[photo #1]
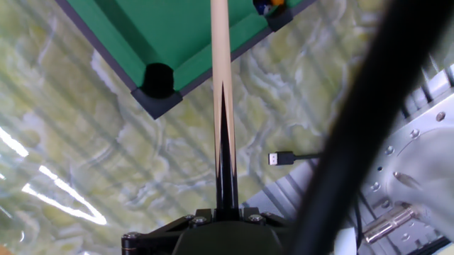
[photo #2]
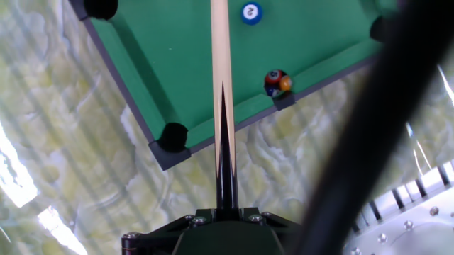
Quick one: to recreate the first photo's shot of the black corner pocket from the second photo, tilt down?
Yes.

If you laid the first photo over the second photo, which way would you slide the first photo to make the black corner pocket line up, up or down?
Down.

